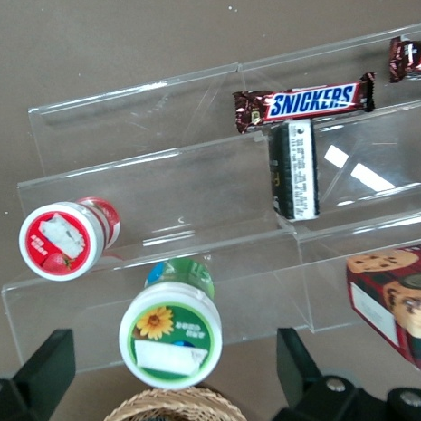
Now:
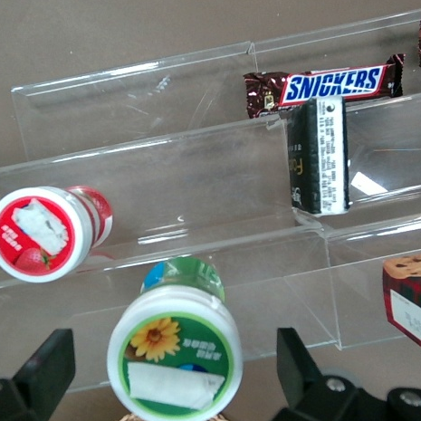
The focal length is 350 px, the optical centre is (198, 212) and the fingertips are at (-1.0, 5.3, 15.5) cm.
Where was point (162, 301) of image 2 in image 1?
[159, 294]
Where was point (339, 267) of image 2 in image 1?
[316, 263]
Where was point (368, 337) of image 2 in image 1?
[337, 321]
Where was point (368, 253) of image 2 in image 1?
[338, 251]
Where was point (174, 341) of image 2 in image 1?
[169, 324]
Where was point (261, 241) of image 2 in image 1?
[243, 243]
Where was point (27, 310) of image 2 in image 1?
[52, 303]
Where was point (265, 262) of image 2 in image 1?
[247, 260]
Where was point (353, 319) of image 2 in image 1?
[324, 306]
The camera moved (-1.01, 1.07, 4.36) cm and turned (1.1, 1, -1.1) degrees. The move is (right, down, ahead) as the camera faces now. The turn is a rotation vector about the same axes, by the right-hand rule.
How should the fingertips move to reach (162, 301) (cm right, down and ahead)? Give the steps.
Match in image 1: (159, 294)
Lens distortion: small
Without the rotation = (159, 294) rotated by (-1.1, -1, 1.1) degrees = (151, 300)
Parallax in x = 151 - 162 = -11 px
Pixels from centre = 151 - 198 = -47 px
Depth = (focal length × move right - pixels from centre × move ahead) / parallax = (350 × (-1.01) - (-47) × 4.36) / (-11) = (-353.5 - (-204.92)) / (-11) = -148.58 / (-11) = 13.5 cm
Right of the camera = (x - centre x) × depth / focal length = (162 - 198) × 13.5 / 350 = -1.4 cm
Down from the camera = (y - centre y) × depth / focal length = (301 - 212) × 13.5 / 350 = 3.4 cm
Offset = (right, down, depth) - fingertips = (-1.4, 3.4, 13.5) - (-1.0, 5.3, 15.5) = (-0.4, -1.9, -2.0) cm
Would closing now pinch that exact spot? no
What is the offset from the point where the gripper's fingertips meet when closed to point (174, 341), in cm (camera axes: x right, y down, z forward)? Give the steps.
Match in image 1: (169, 324)
Lens distortion: small, but the parallax is too slight for a reliable depth
Depth by eye ≈ 13.5 cm
Right of the camera = (x - centre x) × depth / focal length = (174 - 198) × 13.5 / 350 = -0.9 cm
Down from the camera = (y - centre y) × depth / focal length = (341 - 212) × 13.5 / 350 = 5.0 cm
Offset = (right, down, depth) - fingertips = (-0.9, 5.0, 13.5) - (-1.0, 5.3, 15.5) = (0.1, -0.3, -2.0) cm
Would closing now pinch that exact spot? yes
